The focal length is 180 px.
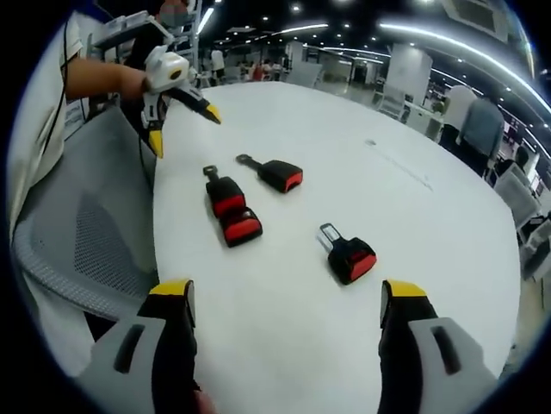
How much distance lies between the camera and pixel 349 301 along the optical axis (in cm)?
19.1

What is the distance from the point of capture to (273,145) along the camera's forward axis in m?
0.491

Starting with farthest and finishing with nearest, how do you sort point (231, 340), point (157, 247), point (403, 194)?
point (403, 194) > point (157, 247) > point (231, 340)

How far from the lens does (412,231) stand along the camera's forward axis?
0.281 m

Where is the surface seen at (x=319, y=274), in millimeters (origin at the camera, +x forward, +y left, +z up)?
(219, -50, -86)

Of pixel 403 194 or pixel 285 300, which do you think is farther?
pixel 403 194

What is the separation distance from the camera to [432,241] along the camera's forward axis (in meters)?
0.265

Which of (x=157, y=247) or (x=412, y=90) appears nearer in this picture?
(x=157, y=247)

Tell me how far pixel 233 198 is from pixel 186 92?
0.242 meters

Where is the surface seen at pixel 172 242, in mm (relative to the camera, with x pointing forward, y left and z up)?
(236, 162, -53)

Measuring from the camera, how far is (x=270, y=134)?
1.784 feet

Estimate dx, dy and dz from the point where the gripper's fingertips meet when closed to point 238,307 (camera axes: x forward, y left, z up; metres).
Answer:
(0.055, 0.051, -0.052)

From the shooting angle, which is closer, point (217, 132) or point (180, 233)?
point (180, 233)

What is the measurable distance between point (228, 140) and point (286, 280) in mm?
443

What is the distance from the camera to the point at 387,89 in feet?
8.065

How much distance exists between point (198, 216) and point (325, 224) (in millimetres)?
207

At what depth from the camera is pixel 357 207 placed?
0.322 metres

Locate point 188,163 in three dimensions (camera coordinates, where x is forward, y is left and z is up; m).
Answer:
(0.404, 0.230, 0.109)

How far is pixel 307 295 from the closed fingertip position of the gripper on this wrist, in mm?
89

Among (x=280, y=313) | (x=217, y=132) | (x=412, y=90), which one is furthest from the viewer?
(x=412, y=90)

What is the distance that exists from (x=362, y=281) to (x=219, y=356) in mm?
198

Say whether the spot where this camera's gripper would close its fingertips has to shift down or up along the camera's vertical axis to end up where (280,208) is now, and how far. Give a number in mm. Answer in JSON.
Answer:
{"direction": "up", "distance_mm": 60}

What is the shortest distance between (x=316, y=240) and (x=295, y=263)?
5.1cm

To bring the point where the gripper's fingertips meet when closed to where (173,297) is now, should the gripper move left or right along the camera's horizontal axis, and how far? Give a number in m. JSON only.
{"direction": "left", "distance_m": 0.054}

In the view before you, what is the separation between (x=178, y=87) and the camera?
0.256 metres

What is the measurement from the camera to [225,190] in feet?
0.891

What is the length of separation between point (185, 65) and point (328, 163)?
39.1 cm
